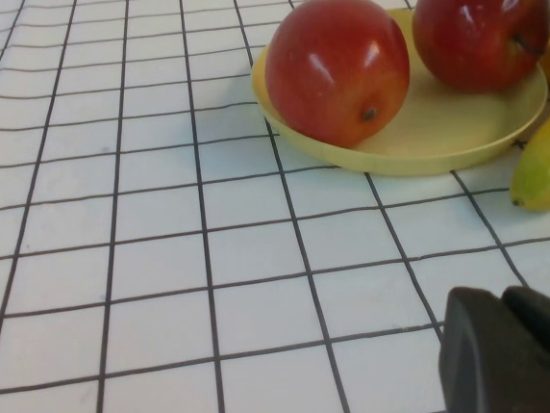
The distance of the yellow plate at column 426, row 146 from pixel column 382, row 298 is about 115 millimetres.
Of pixel column 327, row 252 and the yellow plate at column 426, row 146, the one farther from the camera is the yellow plate at column 426, row 146.
Pixel column 322, row 38 lies at roughly 290 millimetres from the camera.
The distance from the camera to pixel column 445, row 196 is 305 millimetres.
